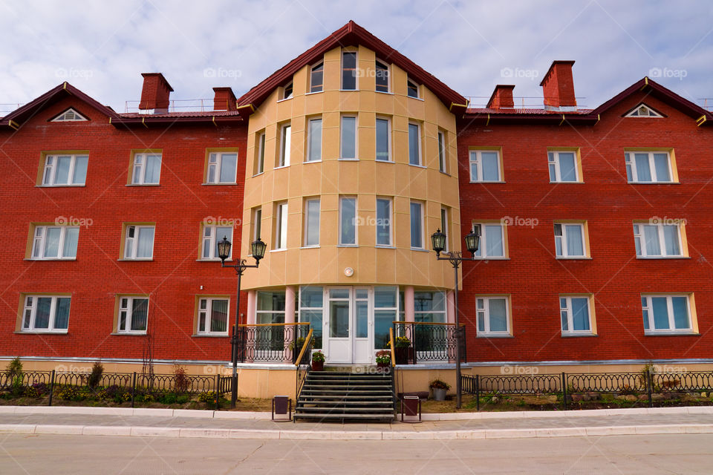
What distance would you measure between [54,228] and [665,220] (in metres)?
24.7

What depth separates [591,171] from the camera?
64.7 feet

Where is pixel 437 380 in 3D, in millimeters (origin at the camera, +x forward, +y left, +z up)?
(15125, -2509, -4452)

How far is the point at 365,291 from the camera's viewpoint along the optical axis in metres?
16.3

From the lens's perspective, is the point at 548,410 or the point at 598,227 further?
the point at 598,227

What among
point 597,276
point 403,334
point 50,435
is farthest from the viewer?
point 597,276

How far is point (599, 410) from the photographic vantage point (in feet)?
43.0

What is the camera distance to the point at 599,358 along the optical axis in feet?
59.2

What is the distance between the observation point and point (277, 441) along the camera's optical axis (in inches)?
415

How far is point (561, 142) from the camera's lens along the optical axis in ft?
65.7

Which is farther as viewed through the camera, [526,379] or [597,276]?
[597,276]

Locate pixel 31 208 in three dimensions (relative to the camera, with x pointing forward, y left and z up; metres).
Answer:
(19.78, 13.23, 1.19)

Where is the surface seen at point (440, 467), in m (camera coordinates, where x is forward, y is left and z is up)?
(8.15, -1.41, -3.87)

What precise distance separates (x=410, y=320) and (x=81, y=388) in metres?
10.7

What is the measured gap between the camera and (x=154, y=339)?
18344mm

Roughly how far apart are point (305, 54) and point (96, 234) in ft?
35.7

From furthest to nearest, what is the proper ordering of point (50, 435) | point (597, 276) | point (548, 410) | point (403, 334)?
point (597, 276) > point (403, 334) > point (548, 410) > point (50, 435)

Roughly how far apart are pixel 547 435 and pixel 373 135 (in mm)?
10733

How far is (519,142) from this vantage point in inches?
787

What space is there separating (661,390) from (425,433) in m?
9.00

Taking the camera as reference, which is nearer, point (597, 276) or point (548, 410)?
point (548, 410)

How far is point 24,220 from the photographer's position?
774 inches

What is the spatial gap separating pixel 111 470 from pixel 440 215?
12.8m
